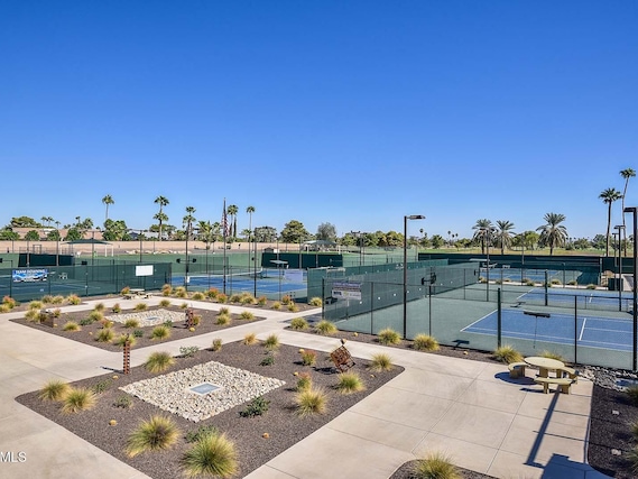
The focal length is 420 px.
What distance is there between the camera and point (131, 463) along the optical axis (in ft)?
24.2

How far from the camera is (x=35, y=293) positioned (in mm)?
30072

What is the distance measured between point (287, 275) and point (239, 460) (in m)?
32.0

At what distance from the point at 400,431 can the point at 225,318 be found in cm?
1378

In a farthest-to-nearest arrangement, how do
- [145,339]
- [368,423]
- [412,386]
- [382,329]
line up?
[382,329] > [145,339] > [412,386] > [368,423]

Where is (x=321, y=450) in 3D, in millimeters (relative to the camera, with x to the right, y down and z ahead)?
(37, 4118, 8168)

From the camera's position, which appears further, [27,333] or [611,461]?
[27,333]

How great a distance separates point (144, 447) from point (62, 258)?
52830 millimetres

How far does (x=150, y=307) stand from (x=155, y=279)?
10.8 m

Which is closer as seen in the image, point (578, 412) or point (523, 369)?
point (578, 412)

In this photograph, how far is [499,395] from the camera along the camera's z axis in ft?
38.0

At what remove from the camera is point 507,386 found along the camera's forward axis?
40.4ft

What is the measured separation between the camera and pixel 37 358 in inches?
561

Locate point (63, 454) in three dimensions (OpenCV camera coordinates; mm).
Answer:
(-4799, 4044, 7676)

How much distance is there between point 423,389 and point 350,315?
37.9 ft

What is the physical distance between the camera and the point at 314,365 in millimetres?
14109

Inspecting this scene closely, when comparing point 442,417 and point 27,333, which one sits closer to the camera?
point 442,417

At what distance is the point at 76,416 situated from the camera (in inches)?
369

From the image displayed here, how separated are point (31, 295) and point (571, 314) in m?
35.9

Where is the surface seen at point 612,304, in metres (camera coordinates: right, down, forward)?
(22.48, 5.01, 32.94)

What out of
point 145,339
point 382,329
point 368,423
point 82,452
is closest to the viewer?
point 82,452

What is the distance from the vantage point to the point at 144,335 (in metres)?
18.1

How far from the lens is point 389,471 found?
24.3ft
